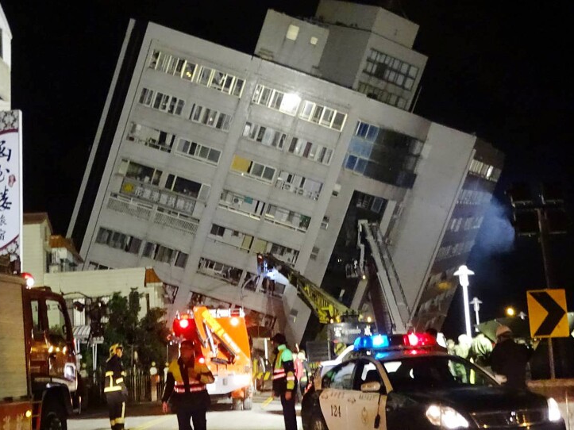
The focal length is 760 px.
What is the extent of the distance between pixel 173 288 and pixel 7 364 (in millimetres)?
42803

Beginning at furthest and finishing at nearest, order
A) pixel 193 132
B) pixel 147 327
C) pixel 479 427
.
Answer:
pixel 193 132 → pixel 147 327 → pixel 479 427

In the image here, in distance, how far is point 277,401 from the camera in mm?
23342

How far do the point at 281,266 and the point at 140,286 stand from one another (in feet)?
51.9

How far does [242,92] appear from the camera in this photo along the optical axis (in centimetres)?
5103

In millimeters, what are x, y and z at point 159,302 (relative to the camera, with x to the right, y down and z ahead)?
(-7346, 5044, 43788)

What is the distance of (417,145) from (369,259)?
26.6m

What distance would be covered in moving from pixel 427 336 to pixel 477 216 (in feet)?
188

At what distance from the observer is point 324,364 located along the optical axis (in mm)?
15416

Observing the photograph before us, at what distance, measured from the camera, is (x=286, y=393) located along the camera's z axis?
12.0 metres

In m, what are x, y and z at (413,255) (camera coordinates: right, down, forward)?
(9.50, 3.08, 56.81)

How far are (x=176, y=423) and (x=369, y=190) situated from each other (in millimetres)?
38637

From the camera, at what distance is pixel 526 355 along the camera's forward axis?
395 inches

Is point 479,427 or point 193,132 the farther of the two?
point 193,132

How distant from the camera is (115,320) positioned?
110ft

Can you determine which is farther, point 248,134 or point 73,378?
point 248,134

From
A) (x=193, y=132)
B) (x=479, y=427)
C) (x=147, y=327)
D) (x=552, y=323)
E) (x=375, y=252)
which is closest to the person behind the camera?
(x=479, y=427)

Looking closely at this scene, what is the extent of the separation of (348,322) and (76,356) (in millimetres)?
12588

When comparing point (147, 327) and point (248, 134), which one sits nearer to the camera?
point (147, 327)

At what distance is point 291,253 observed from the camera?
53070mm

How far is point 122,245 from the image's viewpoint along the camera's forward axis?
5245 centimetres

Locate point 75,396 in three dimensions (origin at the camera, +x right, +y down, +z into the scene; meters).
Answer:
(-3.40, 2.91, 12.26)

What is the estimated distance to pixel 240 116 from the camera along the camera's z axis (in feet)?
169
